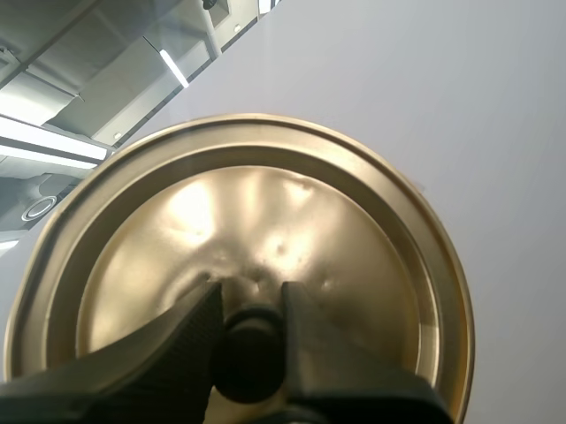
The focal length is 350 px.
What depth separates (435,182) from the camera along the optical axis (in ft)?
1.160

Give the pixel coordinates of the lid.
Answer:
(354, 222)

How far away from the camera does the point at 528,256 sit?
0.325 metres

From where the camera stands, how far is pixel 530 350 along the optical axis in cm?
30.5

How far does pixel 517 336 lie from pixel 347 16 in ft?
1.268

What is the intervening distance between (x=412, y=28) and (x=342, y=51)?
8.8 centimetres

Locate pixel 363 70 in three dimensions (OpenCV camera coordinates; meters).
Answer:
(0.084, -0.159, 0.385)

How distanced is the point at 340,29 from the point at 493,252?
0.976 feet

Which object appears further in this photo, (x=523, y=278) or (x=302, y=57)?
(x=302, y=57)

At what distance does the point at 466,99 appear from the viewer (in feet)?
1.218

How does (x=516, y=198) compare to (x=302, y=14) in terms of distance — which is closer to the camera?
(x=516, y=198)

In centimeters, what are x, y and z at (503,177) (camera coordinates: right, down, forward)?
(22.3, -3.5, 35.4)

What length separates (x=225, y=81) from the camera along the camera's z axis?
1.276ft

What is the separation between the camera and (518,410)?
0.960 feet

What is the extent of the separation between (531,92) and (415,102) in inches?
4.89

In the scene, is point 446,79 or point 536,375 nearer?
point 536,375

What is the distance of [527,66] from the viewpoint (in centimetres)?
37.5

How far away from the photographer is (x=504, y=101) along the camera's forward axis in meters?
0.368
